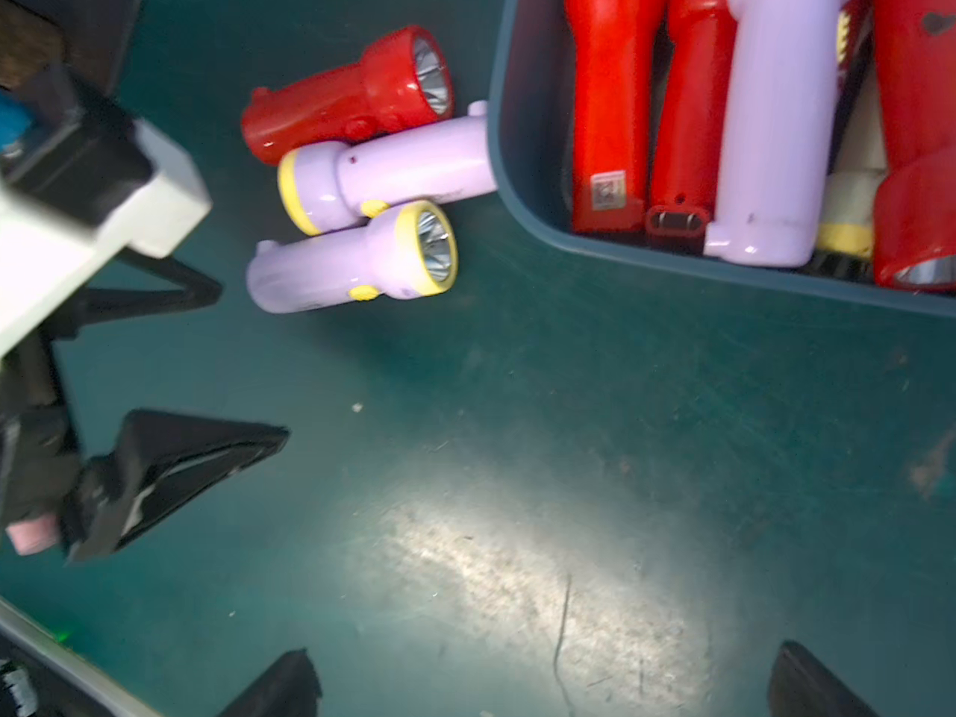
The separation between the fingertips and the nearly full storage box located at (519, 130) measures 213 millimeters.
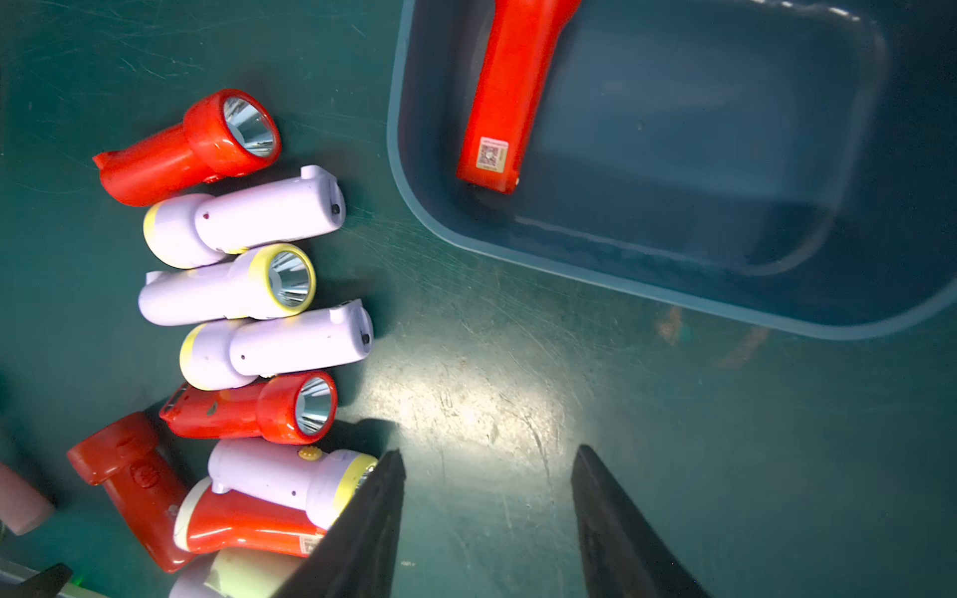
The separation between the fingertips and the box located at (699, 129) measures 211 millimeters.
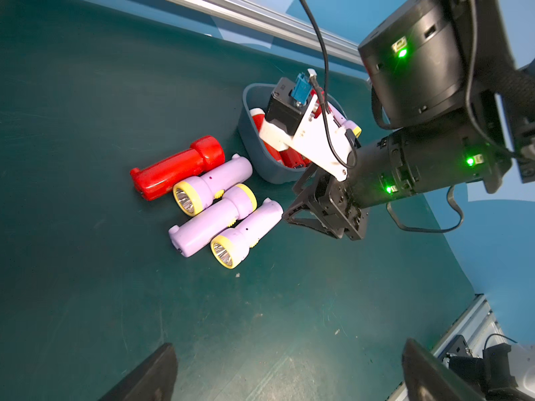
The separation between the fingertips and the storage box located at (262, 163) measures 303 millimeters.
